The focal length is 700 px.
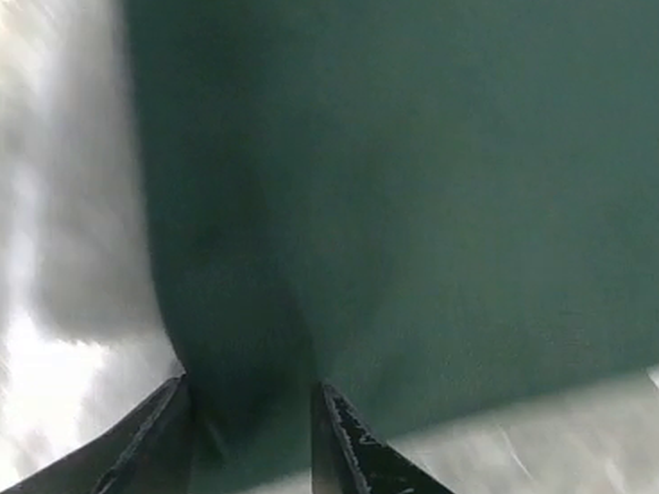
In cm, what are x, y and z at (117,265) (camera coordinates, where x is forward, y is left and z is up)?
(15.6, 4.8, -0.4)

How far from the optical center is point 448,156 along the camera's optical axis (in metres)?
0.171

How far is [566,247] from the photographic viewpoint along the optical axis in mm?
190

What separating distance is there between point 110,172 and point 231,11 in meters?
0.042

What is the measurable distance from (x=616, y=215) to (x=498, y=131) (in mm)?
45

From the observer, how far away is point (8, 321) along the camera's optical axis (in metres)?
0.152

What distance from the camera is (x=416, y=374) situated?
18.7 centimetres

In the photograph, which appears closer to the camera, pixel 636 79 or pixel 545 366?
pixel 636 79

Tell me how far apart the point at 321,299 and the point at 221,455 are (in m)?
0.050

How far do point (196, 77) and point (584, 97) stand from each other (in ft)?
0.310

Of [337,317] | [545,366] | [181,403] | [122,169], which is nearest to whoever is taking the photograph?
[181,403]

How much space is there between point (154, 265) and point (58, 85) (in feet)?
0.143

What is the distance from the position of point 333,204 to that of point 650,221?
0.090m

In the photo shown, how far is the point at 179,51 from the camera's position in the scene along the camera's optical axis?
145mm

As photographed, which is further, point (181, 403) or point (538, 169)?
point (538, 169)

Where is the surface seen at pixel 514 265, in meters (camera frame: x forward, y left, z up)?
(0.187, -0.048, -0.005)

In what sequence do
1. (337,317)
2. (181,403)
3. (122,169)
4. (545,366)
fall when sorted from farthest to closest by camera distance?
(545,366)
(337,317)
(122,169)
(181,403)

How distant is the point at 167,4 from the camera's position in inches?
5.55

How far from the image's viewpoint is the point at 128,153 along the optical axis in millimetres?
149

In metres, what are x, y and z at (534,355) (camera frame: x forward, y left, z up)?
(0.198, -0.057, -0.031)

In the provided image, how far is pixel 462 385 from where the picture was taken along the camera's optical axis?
0.194m

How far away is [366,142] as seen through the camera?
0.535 ft

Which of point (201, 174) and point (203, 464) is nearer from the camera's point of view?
point (201, 174)
